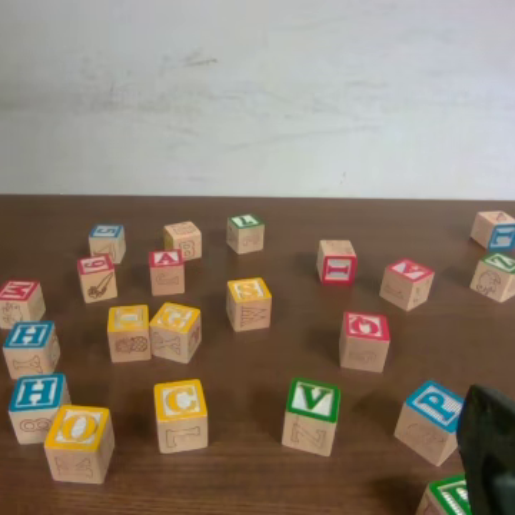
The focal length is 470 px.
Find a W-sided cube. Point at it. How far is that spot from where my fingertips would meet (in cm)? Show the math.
Where the fingertips would meet: at (197, 423), depth ≈ 9.5 cm
W-sided cube: at (80, 437), depth ≈ 26.1 cm
Ahead = object depth - fingertip depth = 26.1 - 9.5 = 16.6 cm
Right of the fingertips ≈ -6.7 cm
Down from the fingertips ≈ 6.7 cm
Distance = √(ahead² + right² + down²) = √(16.6² + (-6.7)² + 6.7²) = 19.1 cm
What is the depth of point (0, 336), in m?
0.384
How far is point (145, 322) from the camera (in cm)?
34.9
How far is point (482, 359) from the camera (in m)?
0.352
